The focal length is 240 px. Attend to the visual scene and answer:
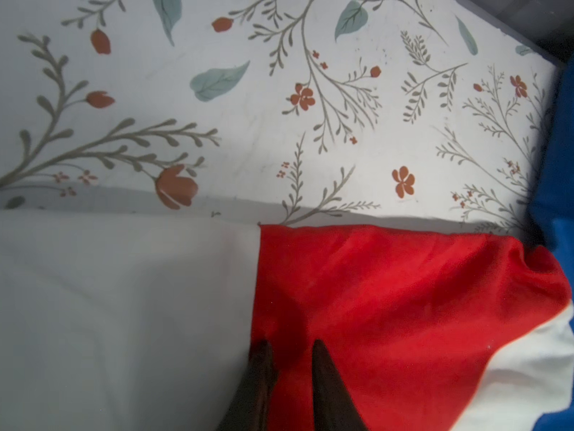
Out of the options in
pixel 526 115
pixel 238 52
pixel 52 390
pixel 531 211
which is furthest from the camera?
pixel 526 115

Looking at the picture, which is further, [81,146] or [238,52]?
[238,52]

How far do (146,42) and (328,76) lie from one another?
87 millimetres

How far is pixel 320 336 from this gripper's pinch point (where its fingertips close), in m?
0.015

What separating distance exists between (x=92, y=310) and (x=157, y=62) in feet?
0.313

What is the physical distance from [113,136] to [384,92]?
13.9cm

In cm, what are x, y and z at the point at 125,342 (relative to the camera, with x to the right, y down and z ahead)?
(-5.7, 4.2, 8.6)

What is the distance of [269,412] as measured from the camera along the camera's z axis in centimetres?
9.3

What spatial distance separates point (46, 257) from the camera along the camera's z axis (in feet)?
0.268

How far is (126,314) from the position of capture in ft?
0.284

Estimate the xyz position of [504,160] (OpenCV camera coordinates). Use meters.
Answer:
(0.153, -0.036, 0.167)

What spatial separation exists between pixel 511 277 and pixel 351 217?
9.8 cm

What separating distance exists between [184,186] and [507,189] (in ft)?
0.667

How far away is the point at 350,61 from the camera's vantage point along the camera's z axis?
5.41 inches

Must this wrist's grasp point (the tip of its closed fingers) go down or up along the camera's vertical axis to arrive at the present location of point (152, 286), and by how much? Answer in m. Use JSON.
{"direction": "up", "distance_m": 0.026}

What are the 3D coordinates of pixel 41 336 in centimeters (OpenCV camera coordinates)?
(-8.0, 3.7, 8.0)

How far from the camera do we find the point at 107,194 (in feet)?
0.300

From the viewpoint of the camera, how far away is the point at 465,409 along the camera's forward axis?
0.115m

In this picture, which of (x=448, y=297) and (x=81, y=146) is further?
(x=448, y=297)

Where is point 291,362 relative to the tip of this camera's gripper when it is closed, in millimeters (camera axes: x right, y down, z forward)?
(1, 5, 2)

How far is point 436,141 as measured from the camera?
0.149 meters

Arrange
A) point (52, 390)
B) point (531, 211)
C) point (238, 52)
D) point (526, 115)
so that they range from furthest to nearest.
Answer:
1. point (526, 115)
2. point (531, 211)
3. point (238, 52)
4. point (52, 390)

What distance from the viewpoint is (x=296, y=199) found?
11.5 cm

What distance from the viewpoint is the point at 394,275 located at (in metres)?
0.114

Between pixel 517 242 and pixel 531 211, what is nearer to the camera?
pixel 517 242

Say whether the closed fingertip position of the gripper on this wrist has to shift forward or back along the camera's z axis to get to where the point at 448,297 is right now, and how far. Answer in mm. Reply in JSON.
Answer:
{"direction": "forward", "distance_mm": 24}

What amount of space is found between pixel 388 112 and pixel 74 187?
0.504 feet
